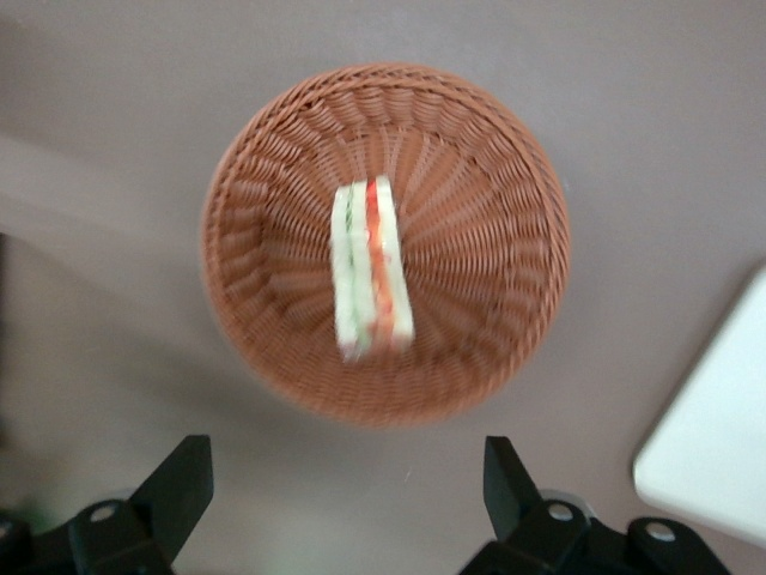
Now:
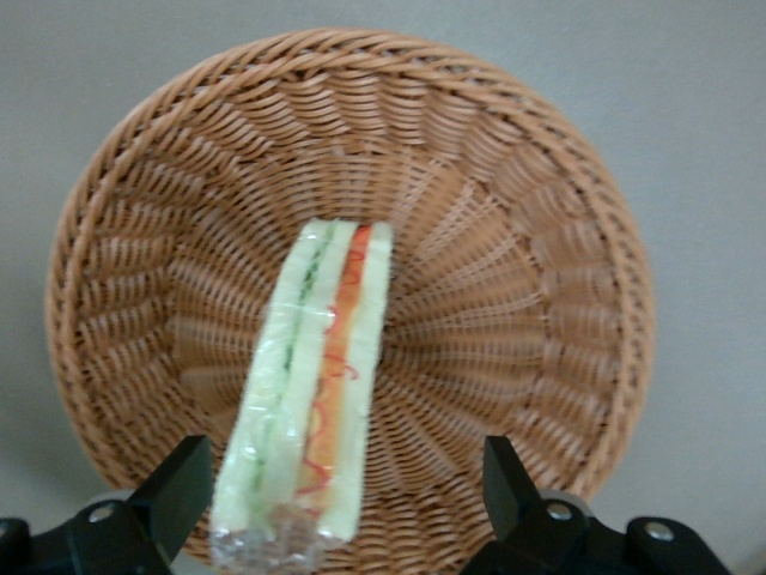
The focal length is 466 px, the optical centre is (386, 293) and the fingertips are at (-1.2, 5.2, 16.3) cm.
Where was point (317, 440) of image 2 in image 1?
[379, 292]
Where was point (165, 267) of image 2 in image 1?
[258, 247]
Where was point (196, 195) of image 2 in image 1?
[266, 196]
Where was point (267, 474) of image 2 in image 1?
[358, 314]
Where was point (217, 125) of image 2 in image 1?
[269, 148]
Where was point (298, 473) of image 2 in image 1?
[375, 309]
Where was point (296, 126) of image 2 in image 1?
[312, 135]
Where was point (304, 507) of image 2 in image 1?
[383, 322]
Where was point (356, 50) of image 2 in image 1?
[336, 81]
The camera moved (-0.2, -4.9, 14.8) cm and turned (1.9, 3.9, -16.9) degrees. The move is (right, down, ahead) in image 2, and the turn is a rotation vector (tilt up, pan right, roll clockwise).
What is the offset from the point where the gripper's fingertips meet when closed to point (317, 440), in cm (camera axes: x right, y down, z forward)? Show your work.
Same point in image 1: (379, 292)
Lens distortion: small
With the camera's turn undone = (379, 292) rotated by (-1.9, -3.9, 16.9) degrees = (346, 301)
Parallax in y = 301 - 440 = -139 px
Pixels from centre = 301 - 293 = 8 px
Depth = (focal length * move down - pixels from centre * move ahead) / parallax = (466 * (-4.9) - 8 * 14.8) / (-139) = (-2283.4 - 118.4) / (-139) = -2401.8 / (-139) = 17.3 cm
Right of the camera = (x - centre x) * depth / focal length = (317 - 386) * 17.3 / 466 = -2.6 cm
Down from the camera = (y - centre y) * depth / focal length = (440 - 293) * 17.3 / 466 = 5.5 cm
From the fingertips = (right, down, depth) - fingertips = (-2.6, 5.5, 17.3) - (-1.2, 5.2, 16.3) = (-1.4, 0.3, 1.0) cm
Between the fingers? maybe
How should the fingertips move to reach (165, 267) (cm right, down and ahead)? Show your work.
Same point in image 1: (258, 247)
Lens distortion: small
With the camera's turn undone = (258, 247) rotated by (-1.9, -3.9, 16.9) degrees = (241, 221)
Parallax in x = 241 - 165 = 76 px
Pixels from centre = 241 - 386 = -145 px
Depth = (focal length * move right - pixels from centre * move ahead) / parallax = (466 * (-0.2) - (-145) * 14.8) / 76 = (-93.2 - (-2146)) / 76 = 2052.8 / 76 = 27.0 cm
Right of the camera = (x - centre x) * depth / focal length = (165 - 386) * 27.0 / 466 = -12.8 cm
Down from the camera = (y - centre y) * depth / focal length = (267 - 293) * 27.0 / 466 = -1.5 cm
From the fingertips = (right, down, depth) - fingertips = (-12.8, -1.5, 27.0) - (-1.2, 5.2, 16.3) = (-11.6, -6.7, 10.7) cm
Between the fingers? no
